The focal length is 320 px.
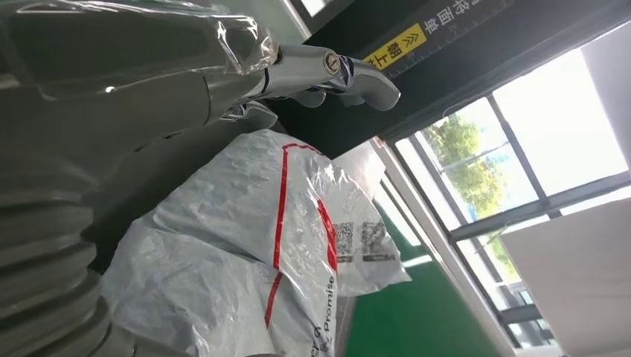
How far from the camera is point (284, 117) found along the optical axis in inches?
15.99
